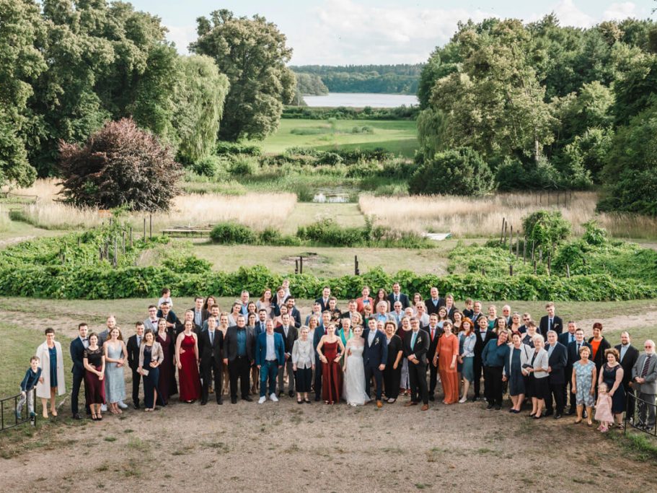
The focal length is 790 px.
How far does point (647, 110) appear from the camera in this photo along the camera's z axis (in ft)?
127

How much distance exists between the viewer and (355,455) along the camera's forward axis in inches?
435

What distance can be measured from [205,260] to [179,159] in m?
38.8

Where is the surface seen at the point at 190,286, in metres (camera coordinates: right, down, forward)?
(-3.77, 1.10, 21.67)

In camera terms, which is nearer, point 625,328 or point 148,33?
point 625,328

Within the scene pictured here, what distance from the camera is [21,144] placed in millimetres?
41966

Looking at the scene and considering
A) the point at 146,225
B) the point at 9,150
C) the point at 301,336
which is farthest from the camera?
the point at 9,150

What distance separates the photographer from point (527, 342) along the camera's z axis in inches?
508

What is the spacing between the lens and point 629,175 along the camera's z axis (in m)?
34.8

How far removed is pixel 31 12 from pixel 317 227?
21717 mm

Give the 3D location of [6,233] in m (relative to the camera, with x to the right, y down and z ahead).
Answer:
(-12.30, -0.50, 30.45)

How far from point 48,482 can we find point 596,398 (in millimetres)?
7923

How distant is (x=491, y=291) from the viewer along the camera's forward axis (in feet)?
69.1

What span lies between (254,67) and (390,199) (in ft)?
114

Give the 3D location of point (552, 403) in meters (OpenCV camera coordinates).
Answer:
(3.69, 2.57, 12.99)

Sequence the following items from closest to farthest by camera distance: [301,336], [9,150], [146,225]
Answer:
[301,336]
[146,225]
[9,150]

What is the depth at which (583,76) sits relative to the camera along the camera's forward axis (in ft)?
218

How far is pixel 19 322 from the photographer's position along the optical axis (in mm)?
18721

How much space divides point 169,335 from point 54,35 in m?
36.2

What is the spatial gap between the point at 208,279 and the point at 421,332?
32.0 feet

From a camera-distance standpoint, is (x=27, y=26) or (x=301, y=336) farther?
(x=27, y=26)

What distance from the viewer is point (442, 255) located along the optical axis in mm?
26820

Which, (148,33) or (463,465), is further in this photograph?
(148,33)
